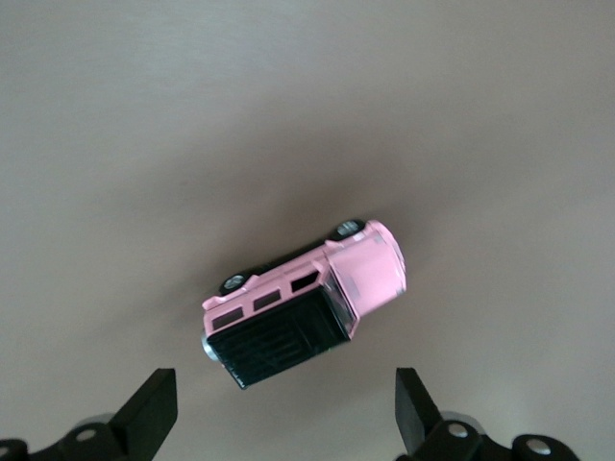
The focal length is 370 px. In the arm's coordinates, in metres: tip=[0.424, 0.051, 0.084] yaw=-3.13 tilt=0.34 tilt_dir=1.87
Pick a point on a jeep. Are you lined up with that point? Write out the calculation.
Jeep: pixel (303, 303)
Where the gripper would land: (283, 317)
Error right in the picture ≈ 0.011 m
Error up in the picture ≈ 0.008 m
Picture right, in the arm's axes = (cos(yaw), sin(yaw)) = (cos(-3.13), sin(-3.13)) = (-1.000, -0.012)
Picture up, in the arm's axes = (-sin(yaw), cos(yaw)) = (0.012, -1.000)
Move = error right * picture right + error up * picture up = 0.011 * (-1.000, -0.012) + 0.008 * (0.012, -1.000) = (-0.011, -0.008) m
Goal = tip + move = (0.424, 0.051) + (-0.011, -0.008) = (0.413, 0.043) m
Distance to move = sqrt((-0.011)^2 + (-0.008)^2) = 0.014 m
Lined up (within 0.02 m)? 0.014 < 0.02, so yes
